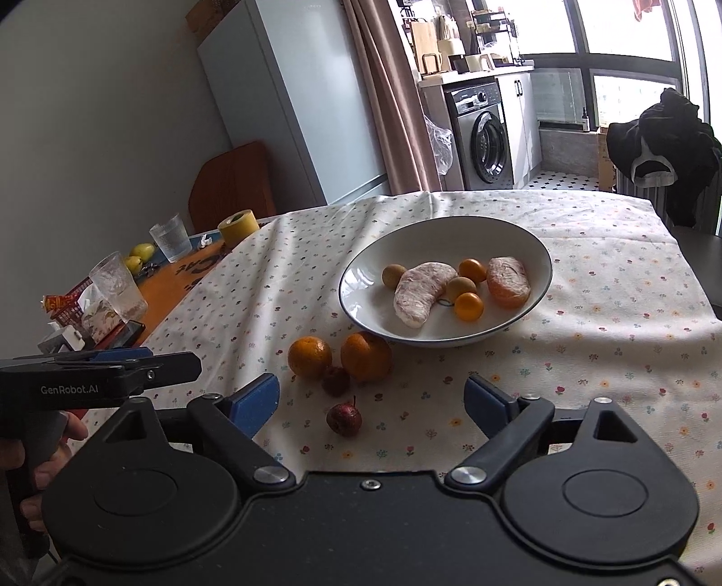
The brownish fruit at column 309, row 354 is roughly 39 mm across.
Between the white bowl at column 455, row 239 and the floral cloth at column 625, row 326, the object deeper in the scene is the white bowl.
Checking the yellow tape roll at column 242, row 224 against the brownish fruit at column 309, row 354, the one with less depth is the brownish fruit.
